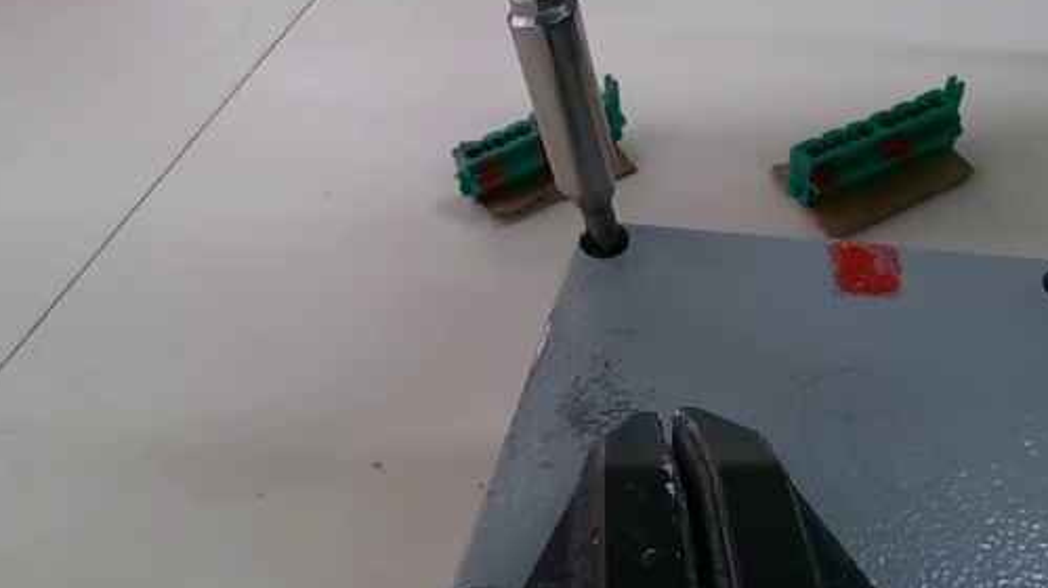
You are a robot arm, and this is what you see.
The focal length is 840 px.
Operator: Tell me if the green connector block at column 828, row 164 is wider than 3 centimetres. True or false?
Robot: false
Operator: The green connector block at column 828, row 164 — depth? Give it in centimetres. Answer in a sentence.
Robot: Along the camera's viewing axis, the green connector block at column 828, row 164 is 20 centimetres out.
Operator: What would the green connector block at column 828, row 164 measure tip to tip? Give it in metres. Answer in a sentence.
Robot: The longest visible dimension of the green connector block at column 828, row 164 is 0.05 metres.
